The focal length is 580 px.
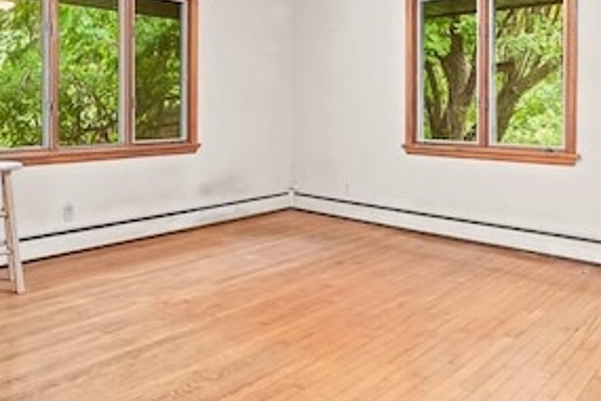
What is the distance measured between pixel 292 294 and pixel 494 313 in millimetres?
1129

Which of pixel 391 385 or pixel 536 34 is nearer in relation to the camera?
pixel 391 385

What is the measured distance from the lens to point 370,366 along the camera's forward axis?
8.93ft

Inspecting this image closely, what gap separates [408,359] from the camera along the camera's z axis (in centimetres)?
281

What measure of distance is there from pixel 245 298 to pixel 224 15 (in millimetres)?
2969

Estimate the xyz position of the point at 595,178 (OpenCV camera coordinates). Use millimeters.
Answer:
(2080, -193, 4350)

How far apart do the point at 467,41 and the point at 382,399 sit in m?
3.46

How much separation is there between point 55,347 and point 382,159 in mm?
3506

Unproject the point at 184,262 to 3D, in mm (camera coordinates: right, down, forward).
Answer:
(-840, 420, 4245)

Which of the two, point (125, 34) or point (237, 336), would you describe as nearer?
point (237, 336)

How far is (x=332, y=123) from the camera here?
5879mm

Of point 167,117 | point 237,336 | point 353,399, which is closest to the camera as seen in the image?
point 353,399

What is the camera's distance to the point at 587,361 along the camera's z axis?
2855mm

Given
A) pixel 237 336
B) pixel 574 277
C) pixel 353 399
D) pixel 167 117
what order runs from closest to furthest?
1. pixel 353 399
2. pixel 237 336
3. pixel 574 277
4. pixel 167 117

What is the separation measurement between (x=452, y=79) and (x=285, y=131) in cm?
186

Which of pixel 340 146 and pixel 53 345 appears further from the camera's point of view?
pixel 340 146

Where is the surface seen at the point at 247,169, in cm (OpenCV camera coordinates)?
(-54, -33, 584)

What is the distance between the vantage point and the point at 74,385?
2.44 metres

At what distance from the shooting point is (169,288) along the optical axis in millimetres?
3675

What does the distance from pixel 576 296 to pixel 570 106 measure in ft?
4.69

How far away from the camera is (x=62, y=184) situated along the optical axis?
14.0 ft

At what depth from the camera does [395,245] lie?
488cm

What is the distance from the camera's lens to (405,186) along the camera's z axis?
17.7 feet
